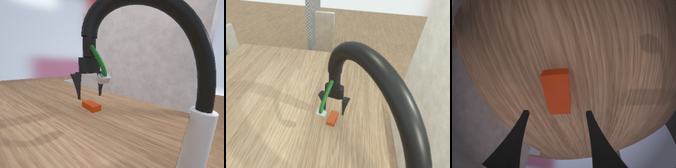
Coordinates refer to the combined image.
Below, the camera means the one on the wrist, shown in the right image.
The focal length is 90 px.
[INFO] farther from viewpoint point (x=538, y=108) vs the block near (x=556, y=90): Point (x=538, y=108).
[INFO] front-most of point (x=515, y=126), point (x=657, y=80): Point (x=515, y=126).
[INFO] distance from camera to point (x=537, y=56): 115 mm.
